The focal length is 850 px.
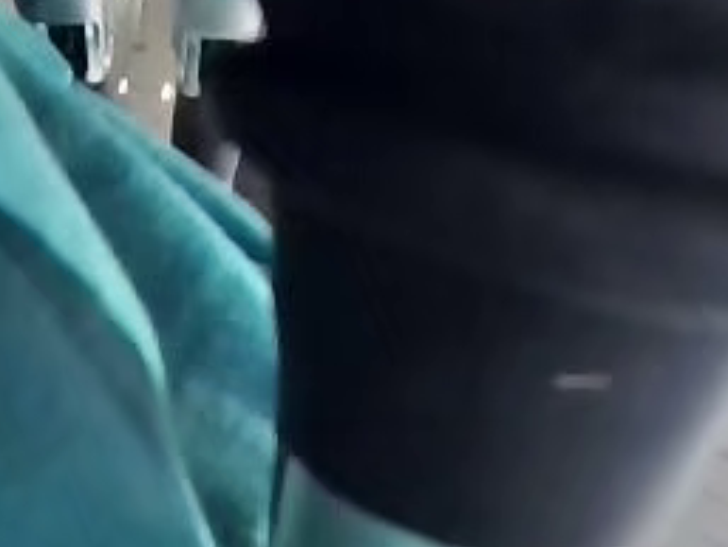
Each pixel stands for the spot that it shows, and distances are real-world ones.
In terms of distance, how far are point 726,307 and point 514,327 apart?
1.1 cm

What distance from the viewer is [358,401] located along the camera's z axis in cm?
5.7

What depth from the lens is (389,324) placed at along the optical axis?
0.176ft

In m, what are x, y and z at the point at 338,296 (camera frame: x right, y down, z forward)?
(-0.002, 0.001, 0.054)

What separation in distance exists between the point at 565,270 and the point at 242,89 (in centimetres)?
2.1

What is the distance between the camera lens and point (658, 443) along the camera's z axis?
0.190 feet

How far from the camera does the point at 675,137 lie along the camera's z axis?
0.049 m

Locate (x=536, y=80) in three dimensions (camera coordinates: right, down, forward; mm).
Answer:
(8, -10, 48)

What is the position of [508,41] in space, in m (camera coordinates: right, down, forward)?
(0.007, -0.012, 0.048)

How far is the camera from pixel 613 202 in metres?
0.049

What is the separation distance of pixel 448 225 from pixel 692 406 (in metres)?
0.020

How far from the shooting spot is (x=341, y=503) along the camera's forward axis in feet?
0.199

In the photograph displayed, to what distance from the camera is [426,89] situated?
0.160 ft

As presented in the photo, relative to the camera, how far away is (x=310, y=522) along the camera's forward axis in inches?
2.48

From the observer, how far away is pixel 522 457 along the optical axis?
5.6cm
